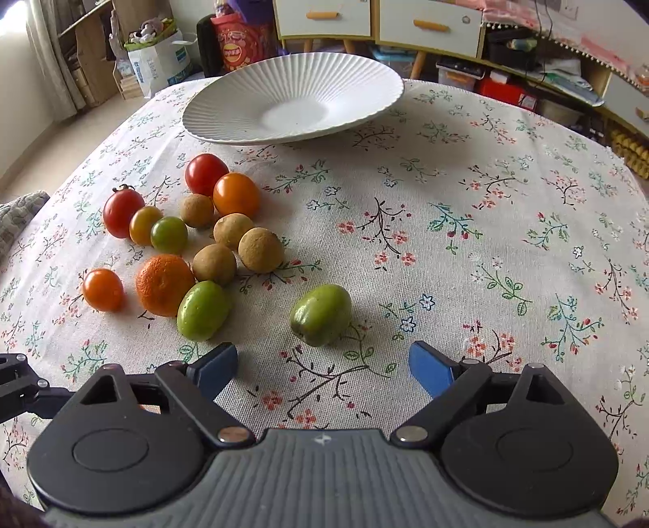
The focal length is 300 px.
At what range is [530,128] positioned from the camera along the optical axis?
257 mm

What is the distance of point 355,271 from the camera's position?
17.5cm

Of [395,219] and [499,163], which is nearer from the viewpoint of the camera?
[395,219]

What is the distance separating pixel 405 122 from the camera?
10.24 inches

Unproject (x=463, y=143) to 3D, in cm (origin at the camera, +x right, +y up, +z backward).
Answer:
(13.3, 12.4, -24.1)

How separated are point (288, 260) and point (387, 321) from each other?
69mm

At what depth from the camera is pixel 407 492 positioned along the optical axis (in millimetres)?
40

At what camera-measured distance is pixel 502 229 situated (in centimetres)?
18.3

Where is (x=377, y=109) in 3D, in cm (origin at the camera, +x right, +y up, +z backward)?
(4.0, 11.9, -19.1)

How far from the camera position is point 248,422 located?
0.133m

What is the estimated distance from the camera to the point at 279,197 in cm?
21.0

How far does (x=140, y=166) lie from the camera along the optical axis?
0.264m

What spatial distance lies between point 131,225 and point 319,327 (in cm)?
15.7

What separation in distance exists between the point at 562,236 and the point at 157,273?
0.913 feet

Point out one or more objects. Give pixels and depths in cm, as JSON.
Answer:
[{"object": "smooth oval green fruit", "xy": [321, 309], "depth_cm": 14.2}]

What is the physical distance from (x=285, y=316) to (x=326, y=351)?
0.098 feet

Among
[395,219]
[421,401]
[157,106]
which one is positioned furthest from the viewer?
[157,106]

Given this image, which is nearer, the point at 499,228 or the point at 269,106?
the point at 499,228
